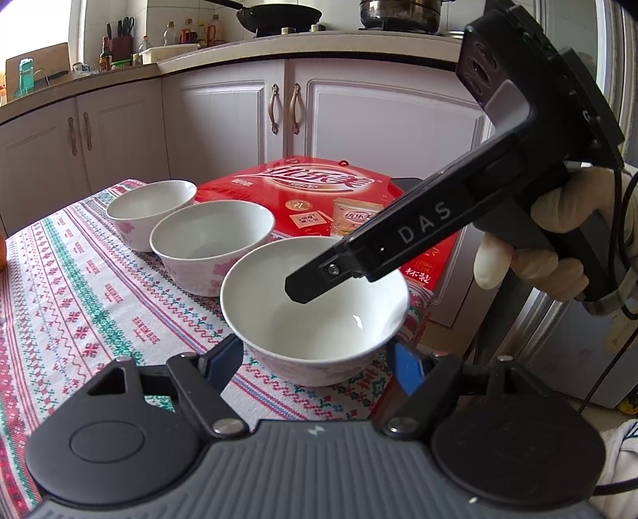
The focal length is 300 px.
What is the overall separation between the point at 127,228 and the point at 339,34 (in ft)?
1.939

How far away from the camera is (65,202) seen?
76.1 centimetres

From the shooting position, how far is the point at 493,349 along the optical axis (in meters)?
0.580

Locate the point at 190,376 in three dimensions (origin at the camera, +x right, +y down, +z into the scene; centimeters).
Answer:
(-4.0, 3.4, 8.4)

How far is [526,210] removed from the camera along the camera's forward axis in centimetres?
10.9

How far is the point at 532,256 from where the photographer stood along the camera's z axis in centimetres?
12.2

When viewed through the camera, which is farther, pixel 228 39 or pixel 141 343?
pixel 228 39

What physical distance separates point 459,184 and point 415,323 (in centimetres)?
16.2

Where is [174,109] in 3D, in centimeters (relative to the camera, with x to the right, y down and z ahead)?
(-55.5, -62.0, 94.4)

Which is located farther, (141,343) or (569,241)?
(141,343)

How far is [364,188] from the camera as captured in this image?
50.9 cm

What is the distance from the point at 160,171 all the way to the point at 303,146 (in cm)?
70.9

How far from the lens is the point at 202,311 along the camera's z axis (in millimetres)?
229

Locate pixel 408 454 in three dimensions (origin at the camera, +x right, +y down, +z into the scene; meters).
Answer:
(0.018, 0.036, 0.048)

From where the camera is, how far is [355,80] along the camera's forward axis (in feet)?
1.969

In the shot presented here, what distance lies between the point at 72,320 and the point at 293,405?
216 millimetres

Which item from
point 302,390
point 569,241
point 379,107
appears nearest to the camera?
point 569,241

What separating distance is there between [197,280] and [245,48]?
2.450ft

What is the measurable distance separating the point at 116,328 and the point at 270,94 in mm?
737

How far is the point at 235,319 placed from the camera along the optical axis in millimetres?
157

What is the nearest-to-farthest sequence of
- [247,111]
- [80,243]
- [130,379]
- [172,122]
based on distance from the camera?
[130,379] < [80,243] < [247,111] < [172,122]

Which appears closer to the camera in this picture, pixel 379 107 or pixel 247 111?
pixel 379 107

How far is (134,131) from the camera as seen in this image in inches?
35.79
